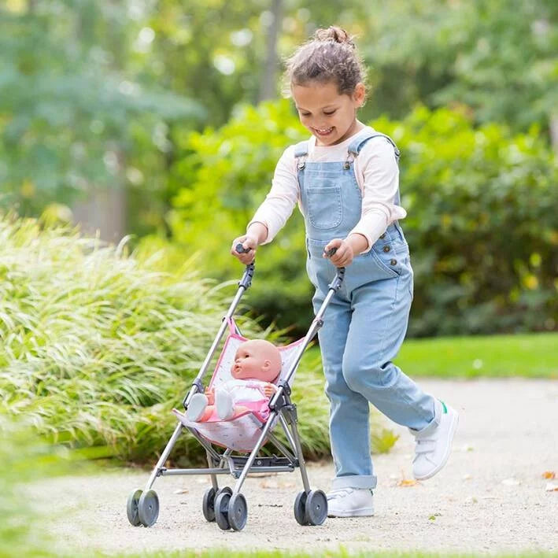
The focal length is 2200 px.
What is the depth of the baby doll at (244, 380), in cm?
795.7
